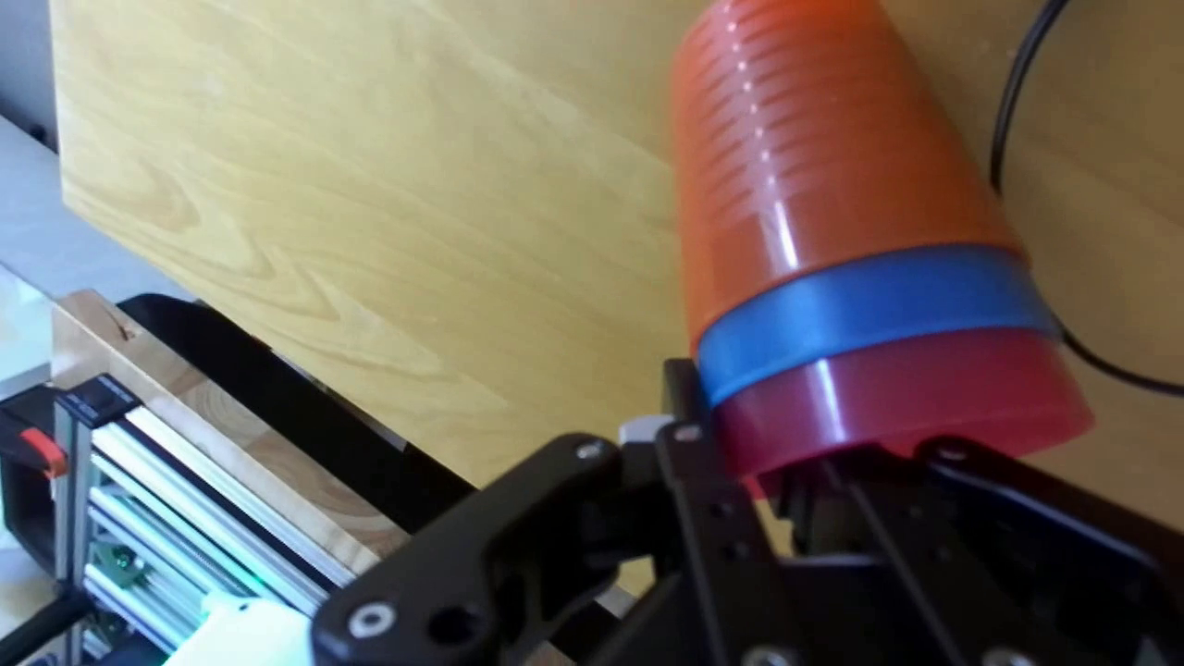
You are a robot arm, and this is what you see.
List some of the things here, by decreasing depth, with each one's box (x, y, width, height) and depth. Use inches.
wooden board: [51, 291, 356, 283]; 19.8 in
wooden board: [53, 0, 1131, 524]; 10.9 in
black cable: [990, 0, 194, 398]; 7.1 in

